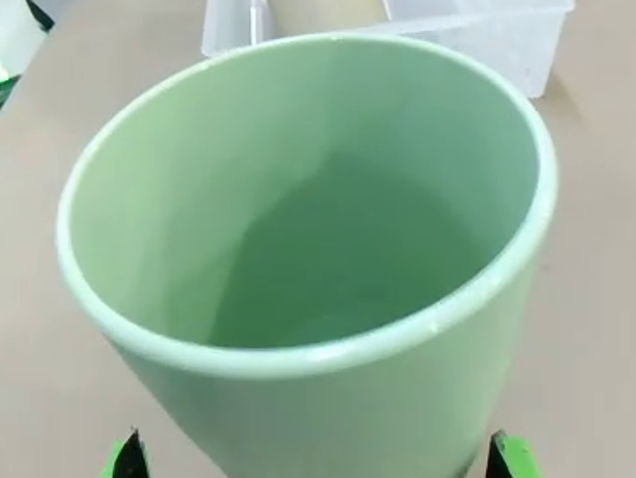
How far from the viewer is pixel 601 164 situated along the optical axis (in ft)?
1.062

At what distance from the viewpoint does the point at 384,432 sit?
88mm

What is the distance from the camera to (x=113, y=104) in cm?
44.7

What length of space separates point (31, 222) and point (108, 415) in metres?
0.164

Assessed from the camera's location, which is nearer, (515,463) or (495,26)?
(515,463)

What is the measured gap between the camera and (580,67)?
39.6cm

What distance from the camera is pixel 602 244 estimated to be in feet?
0.928

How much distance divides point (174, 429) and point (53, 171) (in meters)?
0.230

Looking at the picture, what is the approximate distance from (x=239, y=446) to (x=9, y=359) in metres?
0.245

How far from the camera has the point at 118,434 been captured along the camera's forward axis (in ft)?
0.816

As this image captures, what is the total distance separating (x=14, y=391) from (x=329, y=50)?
241 millimetres

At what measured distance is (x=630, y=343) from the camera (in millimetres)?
242

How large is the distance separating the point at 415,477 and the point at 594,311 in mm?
181

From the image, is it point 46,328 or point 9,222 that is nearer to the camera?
point 46,328

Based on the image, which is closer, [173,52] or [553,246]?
[553,246]

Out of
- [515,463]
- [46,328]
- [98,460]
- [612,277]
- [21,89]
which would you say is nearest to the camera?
[515,463]

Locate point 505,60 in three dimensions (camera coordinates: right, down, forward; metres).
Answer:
(0.110, -0.106, 0.346)

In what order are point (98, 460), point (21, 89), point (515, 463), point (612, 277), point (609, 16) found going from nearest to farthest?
point (515, 463)
point (98, 460)
point (612, 277)
point (609, 16)
point (21, 89)

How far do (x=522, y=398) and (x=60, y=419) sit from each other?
7.95 inches

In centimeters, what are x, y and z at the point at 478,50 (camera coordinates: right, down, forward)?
(9.1, -10.8, 33.6)

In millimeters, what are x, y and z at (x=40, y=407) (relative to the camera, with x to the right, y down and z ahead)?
(-131, 77, 264)

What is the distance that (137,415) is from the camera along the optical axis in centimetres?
25.4

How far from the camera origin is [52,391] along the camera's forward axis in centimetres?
26.9
